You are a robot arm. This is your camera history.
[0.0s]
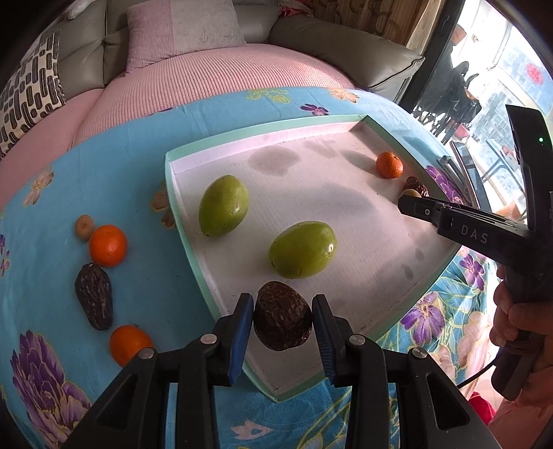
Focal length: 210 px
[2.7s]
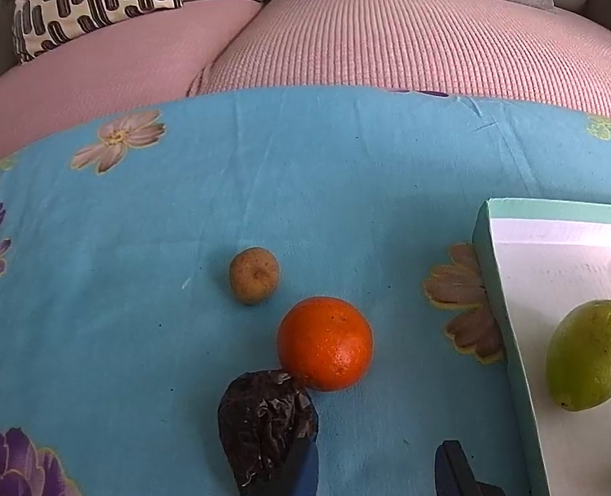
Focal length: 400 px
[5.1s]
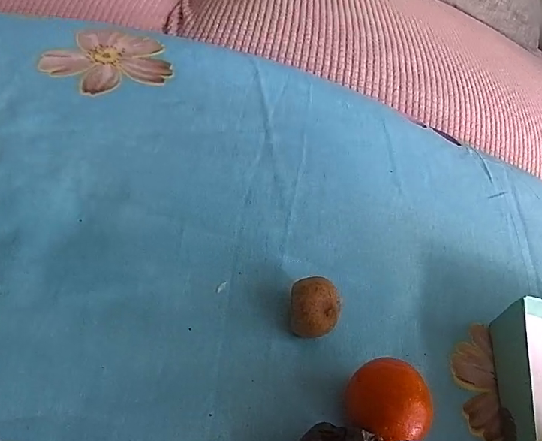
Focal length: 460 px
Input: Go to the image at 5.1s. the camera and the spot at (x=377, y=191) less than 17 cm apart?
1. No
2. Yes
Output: 1
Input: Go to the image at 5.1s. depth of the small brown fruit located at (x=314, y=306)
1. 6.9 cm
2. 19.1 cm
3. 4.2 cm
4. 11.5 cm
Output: 2
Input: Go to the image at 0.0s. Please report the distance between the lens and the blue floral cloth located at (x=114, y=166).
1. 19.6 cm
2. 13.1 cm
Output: 1
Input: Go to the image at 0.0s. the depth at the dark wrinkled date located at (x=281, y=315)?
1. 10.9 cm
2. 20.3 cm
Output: 1
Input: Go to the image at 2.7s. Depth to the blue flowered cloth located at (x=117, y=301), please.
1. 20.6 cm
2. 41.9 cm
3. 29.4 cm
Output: 1
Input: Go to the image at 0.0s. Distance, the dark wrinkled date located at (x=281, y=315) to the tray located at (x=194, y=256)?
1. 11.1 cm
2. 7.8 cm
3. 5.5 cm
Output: 2
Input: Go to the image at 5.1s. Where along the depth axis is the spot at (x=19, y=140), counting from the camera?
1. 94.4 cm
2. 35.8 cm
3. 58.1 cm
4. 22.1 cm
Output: 4
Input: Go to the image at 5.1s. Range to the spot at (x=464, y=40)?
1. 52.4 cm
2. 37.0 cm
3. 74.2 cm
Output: 1
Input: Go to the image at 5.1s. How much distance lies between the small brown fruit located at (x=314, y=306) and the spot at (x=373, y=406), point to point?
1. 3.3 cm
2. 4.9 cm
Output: 2
